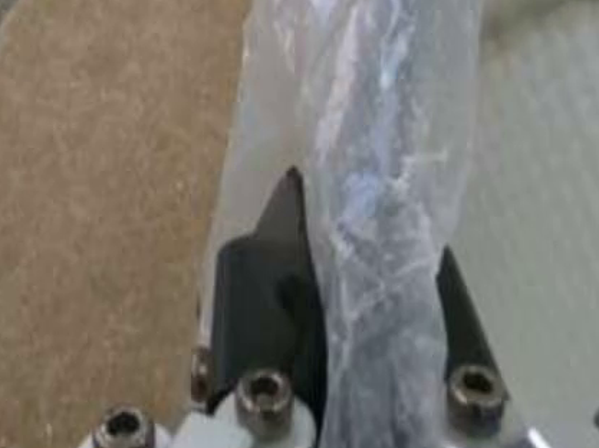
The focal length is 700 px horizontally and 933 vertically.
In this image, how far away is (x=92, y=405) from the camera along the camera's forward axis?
0.383 meters

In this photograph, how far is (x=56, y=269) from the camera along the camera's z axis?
41.6cm

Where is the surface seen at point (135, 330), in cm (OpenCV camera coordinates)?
(-9.7, 4.7, 41.0)

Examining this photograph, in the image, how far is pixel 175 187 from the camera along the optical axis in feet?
1.527

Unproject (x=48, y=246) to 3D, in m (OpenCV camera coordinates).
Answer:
(-0.154, 0.010, 0.422)

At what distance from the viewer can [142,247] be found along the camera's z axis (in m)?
0.438

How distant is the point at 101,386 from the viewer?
38.8 centimetres

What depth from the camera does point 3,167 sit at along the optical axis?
442 millimetres

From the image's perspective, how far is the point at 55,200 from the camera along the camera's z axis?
43.9 cm

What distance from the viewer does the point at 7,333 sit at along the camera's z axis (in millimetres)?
390

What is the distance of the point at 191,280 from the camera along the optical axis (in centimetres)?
43.6

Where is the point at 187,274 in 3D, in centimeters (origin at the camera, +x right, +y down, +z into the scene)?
(-7.0, 2.4, 43.7)
